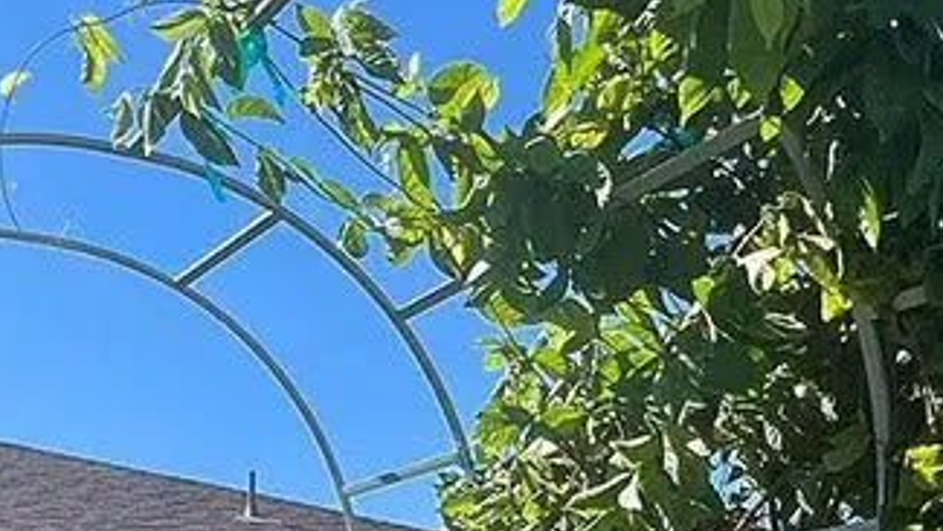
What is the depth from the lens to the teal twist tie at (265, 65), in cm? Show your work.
Edge pixels: (249, 19), (276, 98)
True span across the line of sight ≈ 12.3 cm
Span in pixels = √((276 − 249)² + (98 − 19)²) = 83 px
Focal length ≈ 1820 px
Distance from the camera = focal length × true span ÷ span in pixels = 1820 × 12.3 ÷ 83 = 269.7 cm
